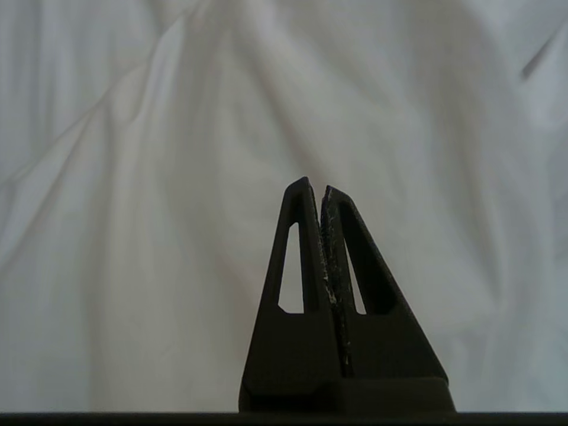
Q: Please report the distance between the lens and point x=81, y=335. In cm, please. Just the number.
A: 21.5
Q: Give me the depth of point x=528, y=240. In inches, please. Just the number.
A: 6.1
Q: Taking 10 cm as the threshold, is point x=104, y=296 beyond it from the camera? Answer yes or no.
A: Yes
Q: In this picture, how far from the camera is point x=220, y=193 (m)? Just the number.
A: 0.204
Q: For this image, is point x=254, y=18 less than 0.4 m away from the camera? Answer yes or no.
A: Yes
